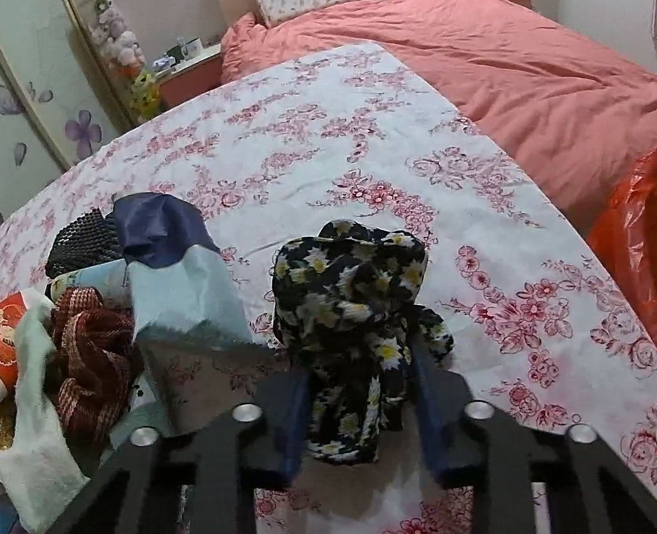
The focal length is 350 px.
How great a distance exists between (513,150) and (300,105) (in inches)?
17.34

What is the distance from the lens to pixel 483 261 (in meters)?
0.14

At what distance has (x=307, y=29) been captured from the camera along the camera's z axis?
1.30 meters

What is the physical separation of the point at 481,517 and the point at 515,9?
1787 mm

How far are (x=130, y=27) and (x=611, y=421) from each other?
2.46 metres

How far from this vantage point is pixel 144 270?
0.13 m

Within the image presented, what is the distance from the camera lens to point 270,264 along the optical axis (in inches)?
6.77

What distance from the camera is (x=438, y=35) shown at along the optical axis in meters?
0.99

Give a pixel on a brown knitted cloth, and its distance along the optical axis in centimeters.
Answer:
[87,344], 10.7 centimeters

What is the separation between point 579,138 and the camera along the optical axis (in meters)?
0.51

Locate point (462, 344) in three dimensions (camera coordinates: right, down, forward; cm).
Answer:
(5.1, 3.0, 12.4)

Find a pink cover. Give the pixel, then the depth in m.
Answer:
[507,61], 0.779 m

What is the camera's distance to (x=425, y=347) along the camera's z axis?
101 mm

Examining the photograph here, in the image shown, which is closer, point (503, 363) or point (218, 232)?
point (503, 363)

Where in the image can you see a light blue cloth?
[190,293]

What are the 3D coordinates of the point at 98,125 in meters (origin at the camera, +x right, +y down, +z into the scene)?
(-1.377, -0.807, 1.592)

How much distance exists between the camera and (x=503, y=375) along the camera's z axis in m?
0.11

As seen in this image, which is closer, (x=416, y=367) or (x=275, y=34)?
(x=416, y=367)

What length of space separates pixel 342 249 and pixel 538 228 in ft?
0.34

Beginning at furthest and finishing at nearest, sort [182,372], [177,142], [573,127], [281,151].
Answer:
[573,127] > [177,142] > [281,151] > [182,372]
